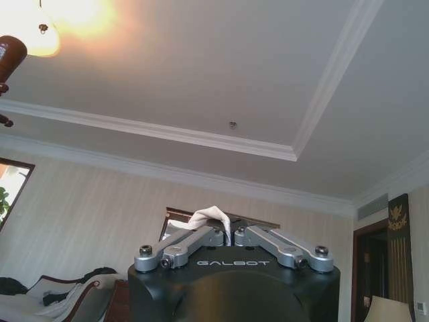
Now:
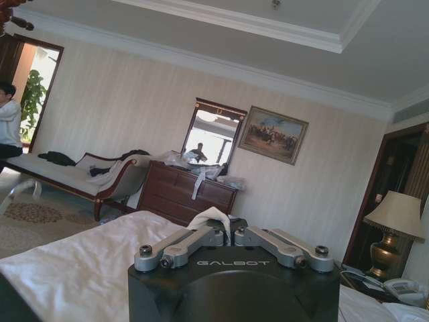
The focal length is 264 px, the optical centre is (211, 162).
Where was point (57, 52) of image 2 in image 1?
[27, 170]
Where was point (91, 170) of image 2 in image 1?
[45, 298]
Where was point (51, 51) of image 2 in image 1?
[22, 169]
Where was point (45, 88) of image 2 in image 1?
[9, 205]
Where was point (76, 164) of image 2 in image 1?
[27, 290]
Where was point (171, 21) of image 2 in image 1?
[141, 140]
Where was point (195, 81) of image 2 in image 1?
[165, 191]
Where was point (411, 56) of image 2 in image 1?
[356, 161]
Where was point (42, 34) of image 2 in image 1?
[16, 154]
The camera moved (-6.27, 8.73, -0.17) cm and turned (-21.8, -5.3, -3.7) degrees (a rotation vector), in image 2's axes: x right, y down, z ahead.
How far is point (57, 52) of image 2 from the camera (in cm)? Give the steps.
Same point in image 1: (27, 170)
Lens distortion: small
With the camera's turn undone = (27, 170) rotated by (21.8, 5.3, 3.7) degrees = (53, 57)
Parallax in y = 57 - 52 = 5 px, too small to triangulate
Estimated depth ≈ 422.8 cm
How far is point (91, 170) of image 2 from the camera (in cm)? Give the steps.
Same point in image 1: (45, 298)
Lens distortion: small
With the camera's turn undone = (45, 298) rotated by (21.8, 5.3, 3.7) degrees = (87, 175)
Parallax in y = 175 - 170 = 5 px, too small to triangulate
Estimated depth ≈ 365.4 cm
